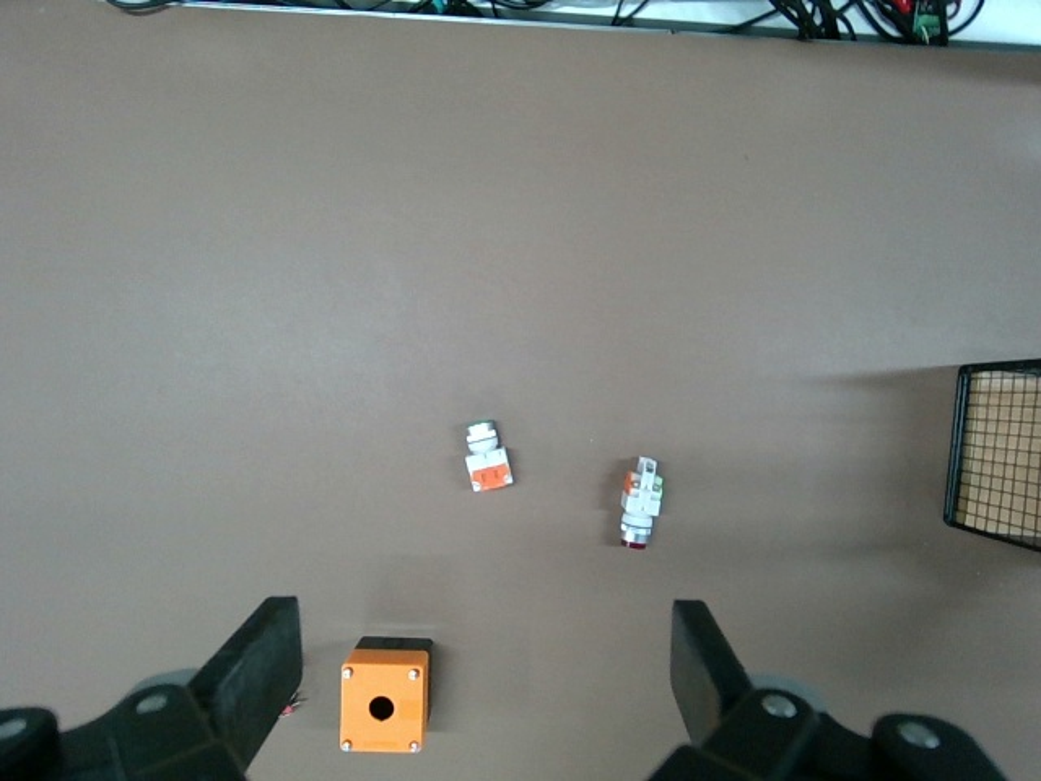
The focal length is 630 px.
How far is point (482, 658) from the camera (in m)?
0.609
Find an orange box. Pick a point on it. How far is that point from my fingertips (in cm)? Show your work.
Where the fingertips would meet: at (486, 635), depth ≈ 16.4 cm
Orange box: at (384, 676), depth ≈ 54.6 cm
Ahead = object depth − fingertip depth = 54.6 − 16.4 = 38.2 cm
Right of the fingertips ≈ -11.2 cm
Down from the fingertips ≈ 18.0 cm
Total distance = √(ahead² + right² + down²) = √(38.2² + (-11.2)² + 18.0²) = 43.7 cm
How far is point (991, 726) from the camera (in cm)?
61.4
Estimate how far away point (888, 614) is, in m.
0.613
